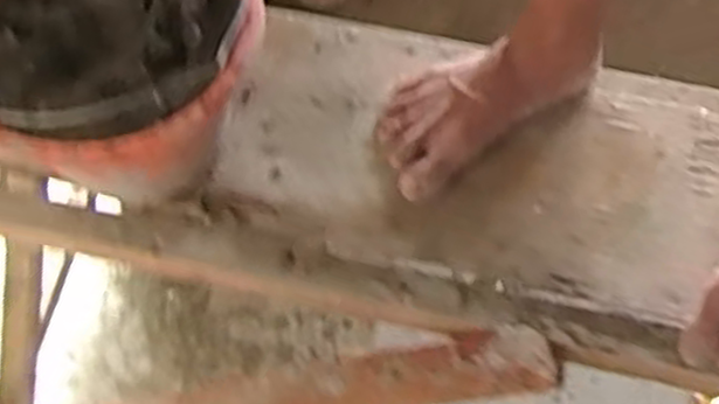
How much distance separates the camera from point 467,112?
29.33 inches

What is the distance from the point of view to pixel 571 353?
72.8 cm

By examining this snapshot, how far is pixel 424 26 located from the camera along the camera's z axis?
2.035 m

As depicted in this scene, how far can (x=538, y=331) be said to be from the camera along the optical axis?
0.720 metres

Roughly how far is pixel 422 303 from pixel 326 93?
21.3cm

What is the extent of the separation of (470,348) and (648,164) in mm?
227

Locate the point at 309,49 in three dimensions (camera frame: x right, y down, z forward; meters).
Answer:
(-0.047, -0.142, 0.832)

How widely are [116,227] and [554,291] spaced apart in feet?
1.186

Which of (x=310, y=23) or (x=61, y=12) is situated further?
(x=310, y=23)

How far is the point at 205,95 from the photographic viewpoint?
0.621 meters

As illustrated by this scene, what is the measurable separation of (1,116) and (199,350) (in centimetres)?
104.3

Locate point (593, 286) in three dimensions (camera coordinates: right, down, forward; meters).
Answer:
(0.192, 0.070, 0.733)

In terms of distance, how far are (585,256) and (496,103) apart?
0.148 meters

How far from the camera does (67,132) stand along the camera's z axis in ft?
1.895

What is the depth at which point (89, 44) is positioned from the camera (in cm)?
68.1

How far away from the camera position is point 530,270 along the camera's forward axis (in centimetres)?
73.6

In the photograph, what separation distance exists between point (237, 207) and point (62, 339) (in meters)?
0.889

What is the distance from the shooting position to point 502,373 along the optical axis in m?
0.713

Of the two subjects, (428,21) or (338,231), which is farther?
(428,21)

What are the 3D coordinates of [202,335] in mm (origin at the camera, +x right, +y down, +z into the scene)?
(-275, 235, 1577)

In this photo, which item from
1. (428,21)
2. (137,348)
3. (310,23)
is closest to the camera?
(310,23)

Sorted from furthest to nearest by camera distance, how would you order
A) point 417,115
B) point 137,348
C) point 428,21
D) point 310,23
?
point 428,21
point 137,348
point 310,23
point 417,115

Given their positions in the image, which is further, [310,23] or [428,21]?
[428,21]
